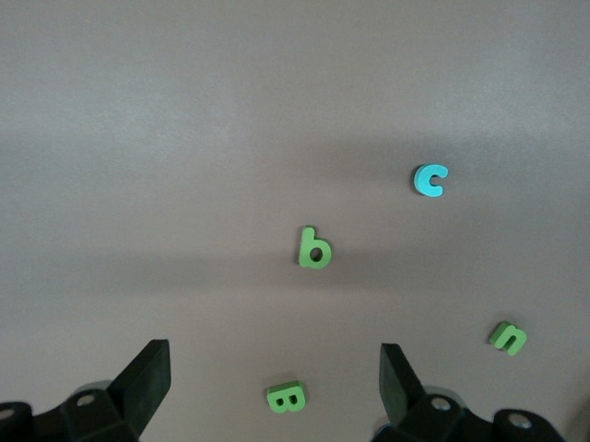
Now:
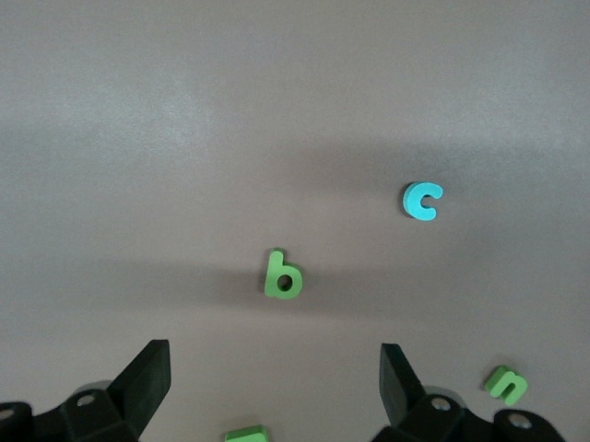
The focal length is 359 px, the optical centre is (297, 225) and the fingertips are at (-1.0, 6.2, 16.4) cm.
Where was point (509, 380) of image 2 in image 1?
[510, 333]
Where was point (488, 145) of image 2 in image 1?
[485, 131]
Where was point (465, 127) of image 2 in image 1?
[465, 116]
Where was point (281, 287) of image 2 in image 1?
[313, 258]
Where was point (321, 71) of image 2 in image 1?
[341, 73]
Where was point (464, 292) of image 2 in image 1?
[469, 258]
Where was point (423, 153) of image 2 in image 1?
[430, 139]
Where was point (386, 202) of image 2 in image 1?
[400, 182]
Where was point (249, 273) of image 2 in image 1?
[284, 247]
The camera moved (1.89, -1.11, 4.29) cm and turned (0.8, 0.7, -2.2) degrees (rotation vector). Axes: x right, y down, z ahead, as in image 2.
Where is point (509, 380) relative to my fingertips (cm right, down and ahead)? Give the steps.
In image 1: (510, 333)
Lens distortion: small
Corrected for the turn = (510, 333) rotated by (-0.8, -0.7, 2.2) degrees = (501, 346)
Parallax in y = 346 − 380 = -34 px
Pixels from centre = 346 − 225 = 121 px
Depth = (focal length × move down − pixels from centre × move ahead) ÷ parallax = (359 × (-1.11) − 121 × 4.29) ÷ (-34) = (-398.49 − 519.09) ÷ (-34) = -917.58 ÷ (-34) = 27.0 cm
Right of the camera ≈ 16.1 cm
Down from the camera ≈ 11.9 cm
From the fingertips = (right, down, depth) − fingertips = (16.1, 11.9, 27.0) − (-1.0, 6.2, 16.4) = (17.1, 5.7, 10.6) cm
Is that point where the fingertips would close? no
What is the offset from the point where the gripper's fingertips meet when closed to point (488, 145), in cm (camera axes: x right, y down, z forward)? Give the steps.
In image 1: (485, 131)
Lens distortion: small
Corrected for the turn = (485, 131) rotated by (-0.8, -0.7, 2.2) degrees = (482, 144)
Parallax in x = 482 − 488 = -6 px, too small to triangulate
Estimated depth ≈ 23.3 cm
Right of the camera = (x − centre x) × depth ÷ focal length = (488 − 297) × 23.3 ÷ 359 = 12.4 cm
Down from the camera = (y − centre y) × depth ÷ focal length = (145 − 225) × 23.3 ÷ 359 = -5.2 cm
From the fingertips = (right, down, depth) − fingertips = (12.4, -5.2, 23.3) − (-1.0, 6.2, 16.4) = (13.4, -11.4, 6.9) cm
Is that point where the fingertips would close? no
